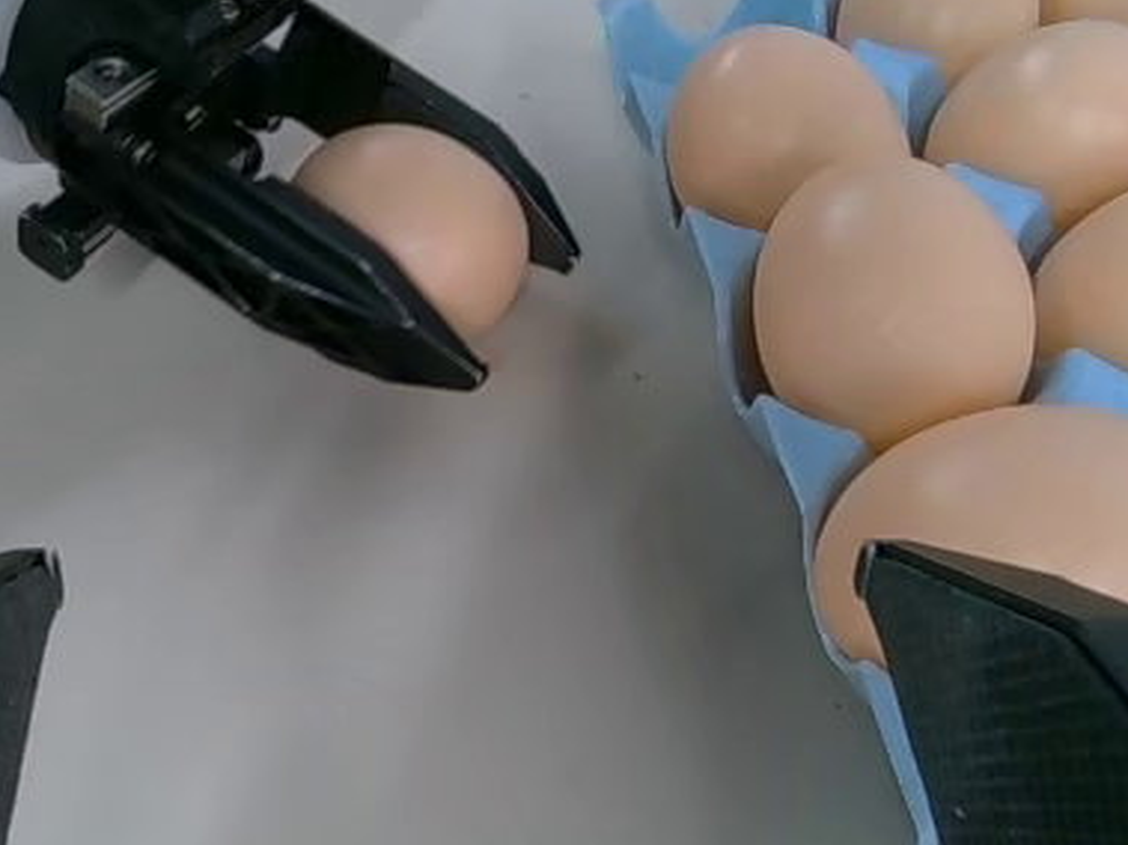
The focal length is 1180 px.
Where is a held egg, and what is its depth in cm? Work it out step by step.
Location: (415, 221)
Opposite edges: (344, 132), (519, 289)
Size in the image = sqrt((519 - 344)^2 + (289 - 132)^2) = 235 px
Physical size ≈ 4.4 cm
Depth = focal length * physical size / size in the image = 1180 * 4.4 / 235 = 22.1 cm
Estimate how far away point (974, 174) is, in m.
0.20
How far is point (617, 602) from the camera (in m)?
0.20
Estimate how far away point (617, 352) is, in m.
0.23
